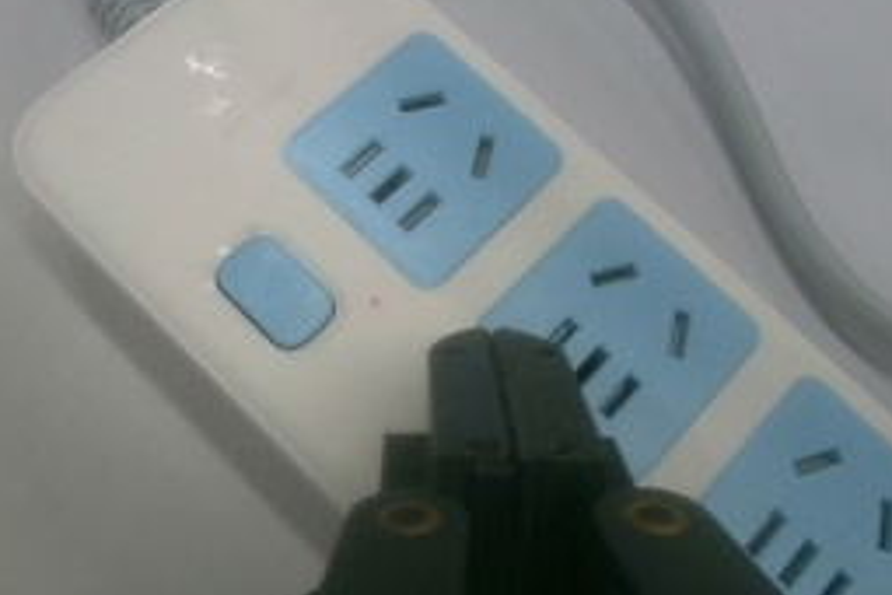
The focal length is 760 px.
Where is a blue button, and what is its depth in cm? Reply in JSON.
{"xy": [285, 302], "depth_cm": 11.4}
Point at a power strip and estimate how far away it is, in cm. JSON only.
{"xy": [306, 173], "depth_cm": 12.0}
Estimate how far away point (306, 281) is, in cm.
11.5
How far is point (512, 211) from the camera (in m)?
0.121
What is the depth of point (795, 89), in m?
0.166
